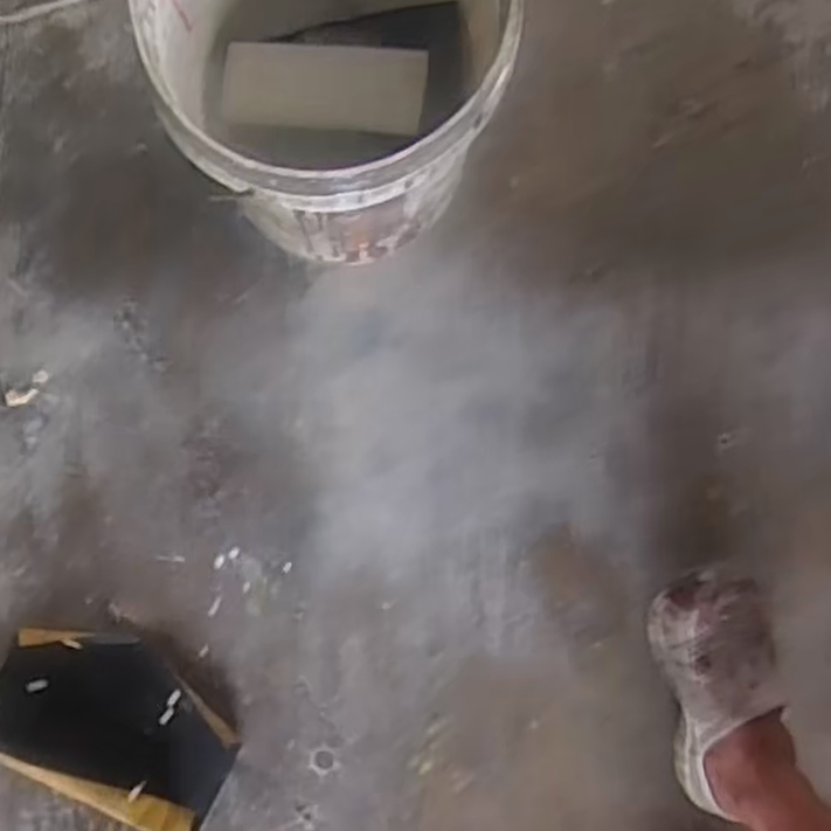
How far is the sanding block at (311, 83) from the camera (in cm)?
93.4
